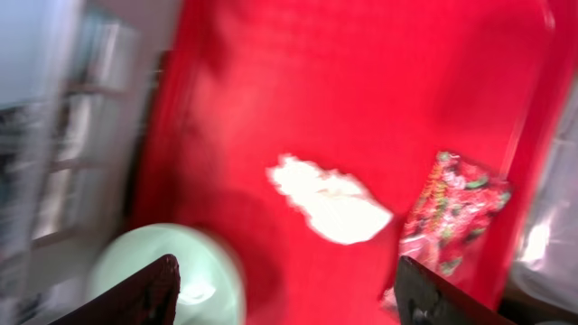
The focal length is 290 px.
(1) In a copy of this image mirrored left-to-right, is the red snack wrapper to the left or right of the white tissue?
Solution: left
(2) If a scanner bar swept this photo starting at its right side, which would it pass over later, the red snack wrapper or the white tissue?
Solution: the white tissue
